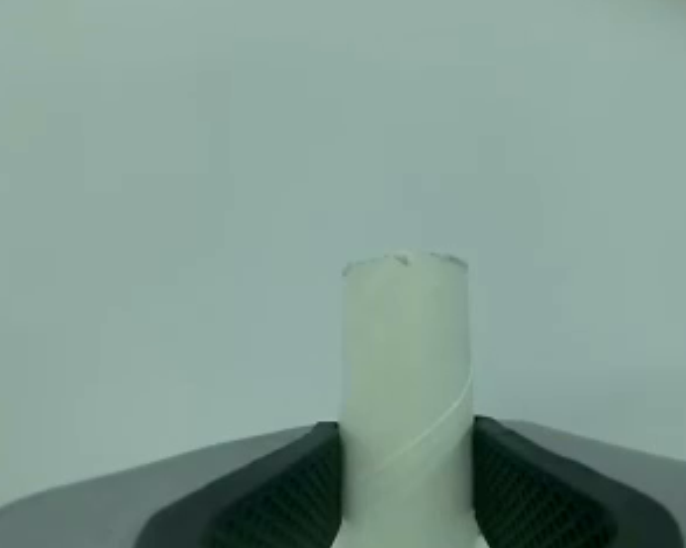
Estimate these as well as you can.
How far does the bare cardboard tube at (406, 373) sit from the spot at (314, 172) in inches?
Answer: As the crow flies, the spot at (314, 172) to the bare cardboard tube at (406, 373) is 11.1 inches.
At what distance from the camera does the spot at (190, 22) appear in inches?
Answer: The distance from the camera to the spot at (190, 22) is 15.1 inches.
How far does the bare cardboard tube at (406, 373) lie from the point of view of this shot in inches?
Answer: The range from the camera to the bare cardboard tube at (406, 373) is 3.6 inches.
When you look at this picture and think about how far things are from the camera, which would you say is nearer, the spot at (420, 460) or the spot at (387, 225)?
Answer: Of the spot at (387, 225) and the spot at (420, 460), the one nearer the lens is the spot at (420, 460).
For this image, determine the depth of the spot at (506, 94). Use inches.
Answer: The scene depth at the spot at (506, 94) is 15.3 inches.
Would you say the spot at (396, 148) sits under 20 inches away from the camera? (yes/no)
Answer: yes
How far away does the spot at (314, 172) sit from the point where this was shot in inches?
Answer: From the viewpoint of this photo, the spot at (314, 172) is 13.3 inches away.
the depth at the spot at (284, 101) in inches?
Answer: The photo places the spot at (284, 101) at a depth of 14.1 inches.
